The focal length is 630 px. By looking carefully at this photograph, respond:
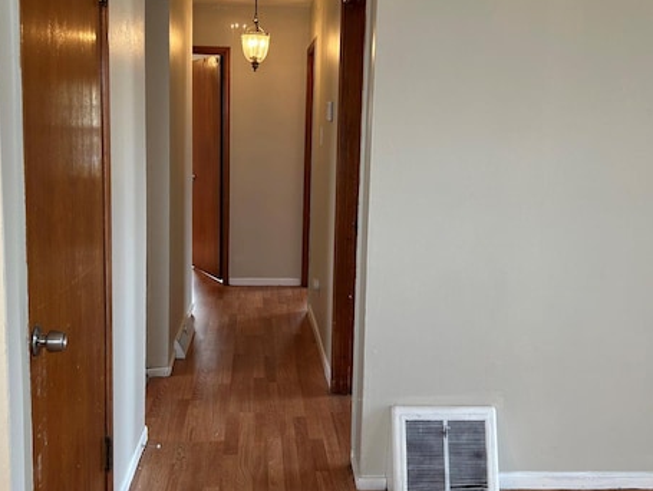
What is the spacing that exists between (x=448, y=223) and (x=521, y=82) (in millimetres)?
561

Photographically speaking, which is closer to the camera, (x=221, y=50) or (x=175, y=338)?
(x=175, y=338)

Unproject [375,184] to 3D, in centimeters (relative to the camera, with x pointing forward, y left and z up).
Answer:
(224, -17, 22)

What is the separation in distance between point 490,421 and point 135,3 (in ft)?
6.67

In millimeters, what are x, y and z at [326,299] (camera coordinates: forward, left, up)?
(3648, 2, -309)

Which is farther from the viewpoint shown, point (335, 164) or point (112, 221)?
point (335, 164)

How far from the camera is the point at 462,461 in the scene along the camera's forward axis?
7.82 ft

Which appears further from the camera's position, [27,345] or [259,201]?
[259,201]

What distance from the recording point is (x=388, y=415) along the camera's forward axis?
2399mm

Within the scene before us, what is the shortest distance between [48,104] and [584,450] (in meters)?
2.27

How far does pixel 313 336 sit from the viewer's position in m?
4.22

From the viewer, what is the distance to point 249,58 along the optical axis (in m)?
4.77

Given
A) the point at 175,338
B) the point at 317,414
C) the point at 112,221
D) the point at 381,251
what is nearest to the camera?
the point at 112,221

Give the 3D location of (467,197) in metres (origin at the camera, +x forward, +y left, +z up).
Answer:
(2.28, -0.51, 0.18)

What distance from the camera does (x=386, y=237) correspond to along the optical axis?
2.28 m

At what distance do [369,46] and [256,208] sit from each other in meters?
3.27

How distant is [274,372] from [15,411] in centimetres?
242

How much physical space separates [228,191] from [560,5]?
363cm

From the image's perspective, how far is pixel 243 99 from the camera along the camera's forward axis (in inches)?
208

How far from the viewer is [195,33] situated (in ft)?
16.6

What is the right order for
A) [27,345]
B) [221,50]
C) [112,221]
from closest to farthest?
[27,345]
[112,221]
[221,50]

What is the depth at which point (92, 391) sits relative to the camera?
1.80 m

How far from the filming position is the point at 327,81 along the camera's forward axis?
12.0ft
